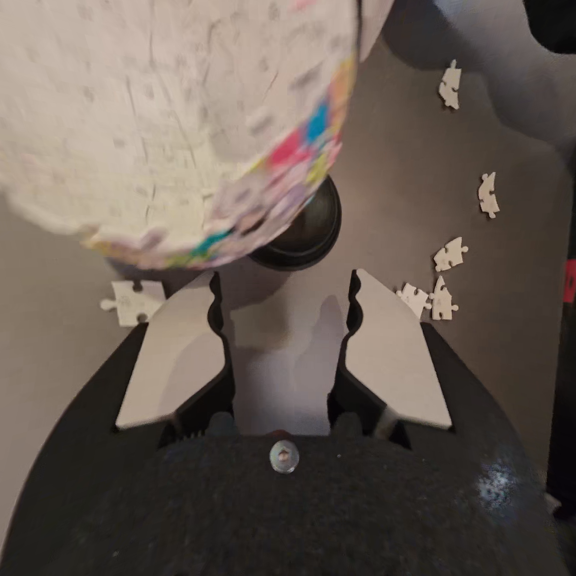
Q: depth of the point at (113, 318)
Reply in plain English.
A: The camera depth at the point at (113, 318) is 14.2 cm.
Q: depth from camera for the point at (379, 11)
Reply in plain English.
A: Looking through the camera, the point at (379, 11) is about 11.0 cm away.
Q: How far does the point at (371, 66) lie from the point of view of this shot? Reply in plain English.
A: Measured from the camera, the point at (371, 66) is 20.6 cm away.
